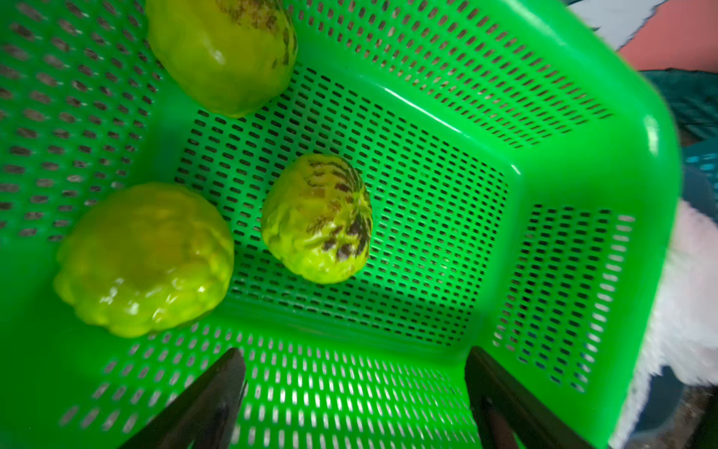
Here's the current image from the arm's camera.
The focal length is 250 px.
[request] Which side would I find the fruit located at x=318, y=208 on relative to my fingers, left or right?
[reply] left
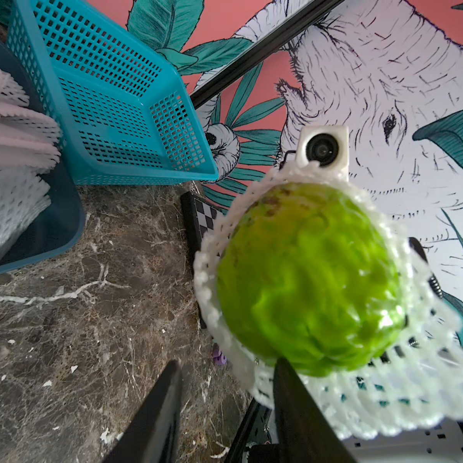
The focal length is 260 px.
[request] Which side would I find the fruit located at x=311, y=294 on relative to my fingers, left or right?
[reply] right
